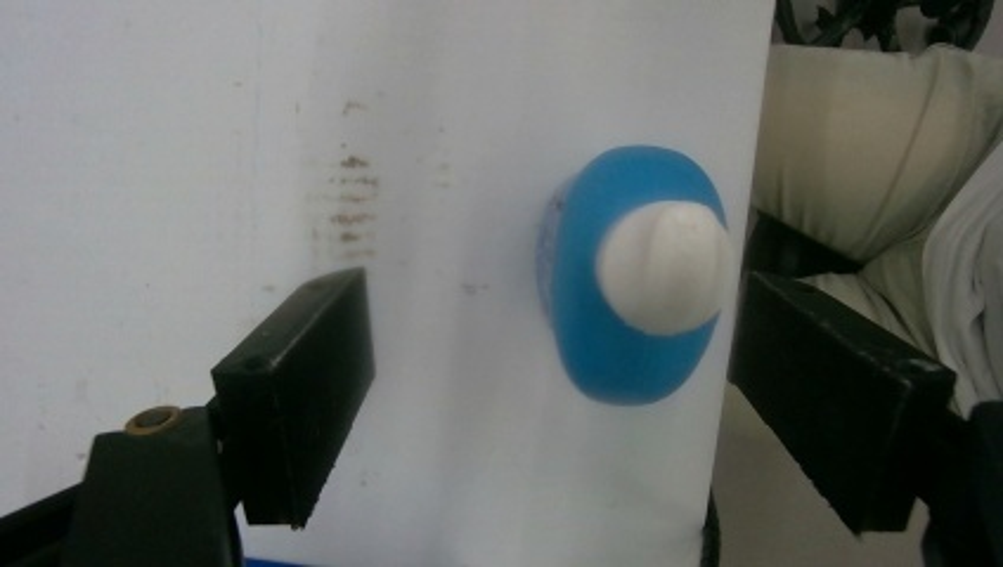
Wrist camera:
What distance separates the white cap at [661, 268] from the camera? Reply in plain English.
About 11.8 cm.
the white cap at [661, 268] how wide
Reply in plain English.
It's about 3.1 cm across.
